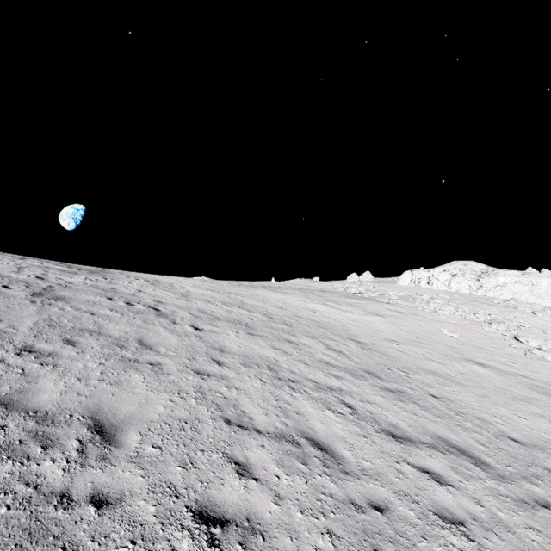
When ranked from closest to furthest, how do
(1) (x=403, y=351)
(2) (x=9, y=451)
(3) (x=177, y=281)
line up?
(2) (x=9, y=451) → (1) (x=403, y=351) → (3) (x=177, y=281)

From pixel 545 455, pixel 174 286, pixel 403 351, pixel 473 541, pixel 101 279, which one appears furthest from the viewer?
pixel 174 286

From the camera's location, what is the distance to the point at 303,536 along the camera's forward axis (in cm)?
369

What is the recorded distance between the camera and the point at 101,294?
1391cm

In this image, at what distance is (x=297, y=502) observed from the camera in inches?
166

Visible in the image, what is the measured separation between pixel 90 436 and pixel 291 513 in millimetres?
3335

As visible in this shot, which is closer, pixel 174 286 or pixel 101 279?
pixel 101 279

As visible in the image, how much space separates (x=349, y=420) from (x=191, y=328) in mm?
7139

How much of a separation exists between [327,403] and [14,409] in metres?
6.72

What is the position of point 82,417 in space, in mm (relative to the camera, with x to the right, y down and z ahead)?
(-3352, 2456, 4777)

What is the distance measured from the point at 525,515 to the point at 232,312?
13383 mm

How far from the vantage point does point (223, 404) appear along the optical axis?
21.0ft

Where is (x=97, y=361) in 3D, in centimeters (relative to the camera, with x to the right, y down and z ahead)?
(-440, 212, 682)

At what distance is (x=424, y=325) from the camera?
68.8ft

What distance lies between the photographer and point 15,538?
9.23 ft

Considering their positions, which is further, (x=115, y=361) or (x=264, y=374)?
(x=264, y=374)

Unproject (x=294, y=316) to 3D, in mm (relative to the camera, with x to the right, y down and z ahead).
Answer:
(1299, 2741, 18469)

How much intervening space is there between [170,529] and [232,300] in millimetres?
17251

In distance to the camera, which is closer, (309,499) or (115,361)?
(309,499)

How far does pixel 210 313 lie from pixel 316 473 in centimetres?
1092

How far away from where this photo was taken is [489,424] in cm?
880

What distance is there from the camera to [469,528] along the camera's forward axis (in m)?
4.62

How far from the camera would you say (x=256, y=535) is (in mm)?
3521
